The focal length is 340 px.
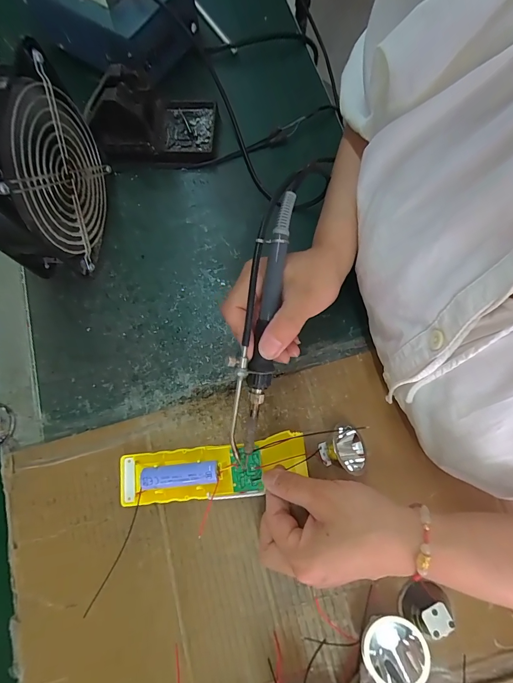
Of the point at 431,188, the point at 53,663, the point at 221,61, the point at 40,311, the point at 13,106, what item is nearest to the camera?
the point at 431,188

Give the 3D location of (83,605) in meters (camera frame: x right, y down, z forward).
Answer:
(-0.143, 0.217, 0.282)

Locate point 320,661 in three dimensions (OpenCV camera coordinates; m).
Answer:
(0.051, 0.254, 0.271)

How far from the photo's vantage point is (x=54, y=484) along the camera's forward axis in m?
0.303

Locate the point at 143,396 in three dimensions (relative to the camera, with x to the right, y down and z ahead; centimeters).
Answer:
(-11.0, 5.4, 33.3)

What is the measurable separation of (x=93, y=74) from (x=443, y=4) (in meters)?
0.382

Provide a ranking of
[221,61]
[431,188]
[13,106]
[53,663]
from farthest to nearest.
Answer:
[221,61] > [53,663] > [13,106] > [431,188]

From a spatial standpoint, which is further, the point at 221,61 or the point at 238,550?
the point at 221,61

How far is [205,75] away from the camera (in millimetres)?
419

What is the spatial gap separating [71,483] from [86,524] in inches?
1.48

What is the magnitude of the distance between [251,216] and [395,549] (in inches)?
13.22

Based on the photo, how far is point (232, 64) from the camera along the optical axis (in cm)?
41.7

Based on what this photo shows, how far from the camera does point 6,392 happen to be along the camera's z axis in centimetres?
32.8

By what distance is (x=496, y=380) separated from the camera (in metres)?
0.195

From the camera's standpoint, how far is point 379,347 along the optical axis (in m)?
0.292

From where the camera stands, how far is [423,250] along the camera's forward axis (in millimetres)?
213

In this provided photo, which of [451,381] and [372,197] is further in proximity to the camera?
[372,197]

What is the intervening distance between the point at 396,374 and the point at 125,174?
35.0cm

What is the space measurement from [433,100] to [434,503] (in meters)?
0.298

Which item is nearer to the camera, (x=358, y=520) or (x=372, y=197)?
(x=358, y=520)

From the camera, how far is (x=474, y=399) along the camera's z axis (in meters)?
0.210

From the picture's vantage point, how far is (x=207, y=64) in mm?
412

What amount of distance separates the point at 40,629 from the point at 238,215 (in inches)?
16.59
